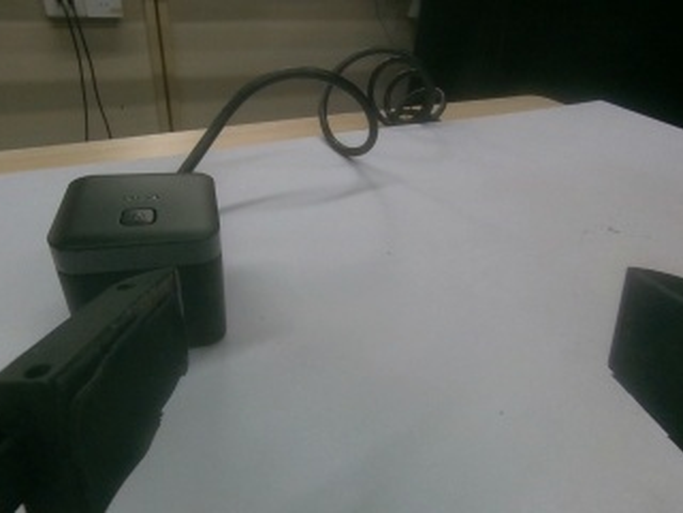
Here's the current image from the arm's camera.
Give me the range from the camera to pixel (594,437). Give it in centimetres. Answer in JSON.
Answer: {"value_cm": 18.6}
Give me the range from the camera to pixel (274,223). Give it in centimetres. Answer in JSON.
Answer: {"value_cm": 29.5}
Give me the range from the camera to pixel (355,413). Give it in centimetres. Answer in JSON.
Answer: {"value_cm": 18.6}
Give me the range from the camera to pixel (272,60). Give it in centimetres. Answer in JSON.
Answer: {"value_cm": 148.2}
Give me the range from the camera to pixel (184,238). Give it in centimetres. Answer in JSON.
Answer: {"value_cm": 17.5}
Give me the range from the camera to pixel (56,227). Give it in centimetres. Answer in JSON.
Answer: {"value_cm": 17.1}
